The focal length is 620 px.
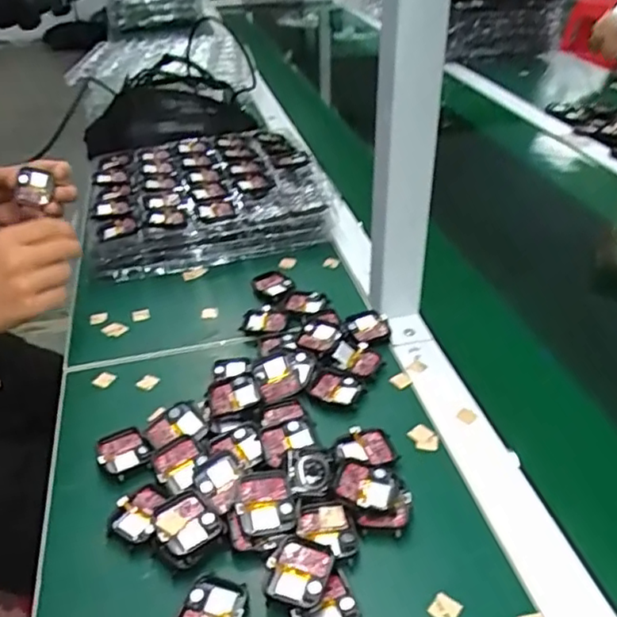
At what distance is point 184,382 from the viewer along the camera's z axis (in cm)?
54.2

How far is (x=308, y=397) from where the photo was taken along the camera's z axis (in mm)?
516

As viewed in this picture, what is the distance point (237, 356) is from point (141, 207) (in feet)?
0.838

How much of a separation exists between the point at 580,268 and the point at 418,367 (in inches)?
42.65

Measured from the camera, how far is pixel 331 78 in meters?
2.666

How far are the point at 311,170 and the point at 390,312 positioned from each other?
0.836 ft

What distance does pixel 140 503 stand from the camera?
0.436 m

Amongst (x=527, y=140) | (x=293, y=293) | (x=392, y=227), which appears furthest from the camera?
(x=527, y=140)

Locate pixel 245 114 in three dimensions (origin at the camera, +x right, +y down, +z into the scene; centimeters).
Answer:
(-9.9, -30.4, 96.9)

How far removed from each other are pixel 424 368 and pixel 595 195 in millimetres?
1015

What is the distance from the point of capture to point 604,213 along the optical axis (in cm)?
136.5

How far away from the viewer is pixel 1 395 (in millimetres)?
800

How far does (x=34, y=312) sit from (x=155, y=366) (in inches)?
5.10

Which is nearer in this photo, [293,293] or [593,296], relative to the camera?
[293,293]

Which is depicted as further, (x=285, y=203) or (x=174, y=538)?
(x=285, y=203)

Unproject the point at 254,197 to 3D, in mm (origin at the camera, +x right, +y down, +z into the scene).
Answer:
(-63, -130, 724)

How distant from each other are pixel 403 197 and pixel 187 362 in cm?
24.7

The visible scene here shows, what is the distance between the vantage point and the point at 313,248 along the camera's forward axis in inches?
28.56

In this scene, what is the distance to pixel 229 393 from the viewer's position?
508mm

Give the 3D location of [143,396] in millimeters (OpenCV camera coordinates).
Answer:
(-144, 76, 536)

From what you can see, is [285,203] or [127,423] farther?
[285,203]

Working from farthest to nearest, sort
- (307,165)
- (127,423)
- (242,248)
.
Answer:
(307,165) > (242,248) > (127,423)

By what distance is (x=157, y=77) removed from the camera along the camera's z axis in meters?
0.996
